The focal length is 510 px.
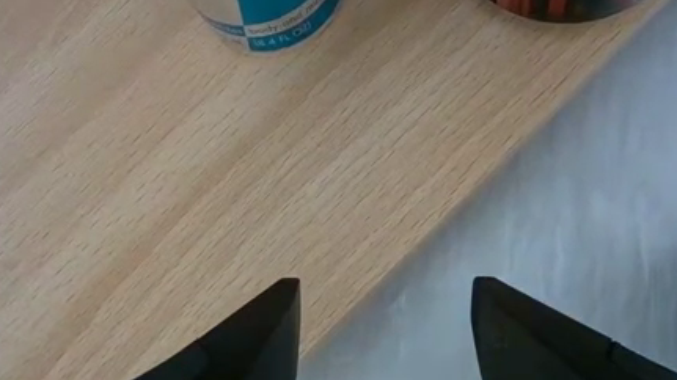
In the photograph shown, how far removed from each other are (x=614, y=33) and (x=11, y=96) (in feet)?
0.665

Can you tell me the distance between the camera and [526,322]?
8.1 cm

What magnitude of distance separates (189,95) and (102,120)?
0.106 ft

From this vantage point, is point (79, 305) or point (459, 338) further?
point (459, 338)

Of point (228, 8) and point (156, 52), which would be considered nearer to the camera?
point (228, 8)

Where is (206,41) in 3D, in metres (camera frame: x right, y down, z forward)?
(-0.045, -0.051, 0.175)

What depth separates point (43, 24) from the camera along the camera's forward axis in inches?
7.54

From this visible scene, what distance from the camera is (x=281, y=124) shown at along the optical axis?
16.0cm

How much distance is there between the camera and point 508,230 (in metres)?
0.185

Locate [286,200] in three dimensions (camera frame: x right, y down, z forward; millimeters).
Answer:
(-16, 3, 153)

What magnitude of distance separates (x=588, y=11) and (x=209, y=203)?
4.85 inches

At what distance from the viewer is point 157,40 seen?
17.9 centimetres

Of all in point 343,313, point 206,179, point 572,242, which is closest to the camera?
point 343,313

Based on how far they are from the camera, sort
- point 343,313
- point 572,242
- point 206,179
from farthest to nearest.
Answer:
point 572,242 > point 206,179 > point 343,313

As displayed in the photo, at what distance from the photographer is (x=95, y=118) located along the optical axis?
0.176m

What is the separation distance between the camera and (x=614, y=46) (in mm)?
146

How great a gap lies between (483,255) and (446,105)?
0.205ft

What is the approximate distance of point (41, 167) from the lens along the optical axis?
0.573 ft

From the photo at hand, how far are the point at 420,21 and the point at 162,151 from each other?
9.2 centimetres

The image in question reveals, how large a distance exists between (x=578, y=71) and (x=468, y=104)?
32mm

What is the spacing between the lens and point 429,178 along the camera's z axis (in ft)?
0.478

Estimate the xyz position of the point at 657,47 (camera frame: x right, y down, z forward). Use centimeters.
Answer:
(12.2, -5.4, 19.5)

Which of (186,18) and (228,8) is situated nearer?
(228,8)
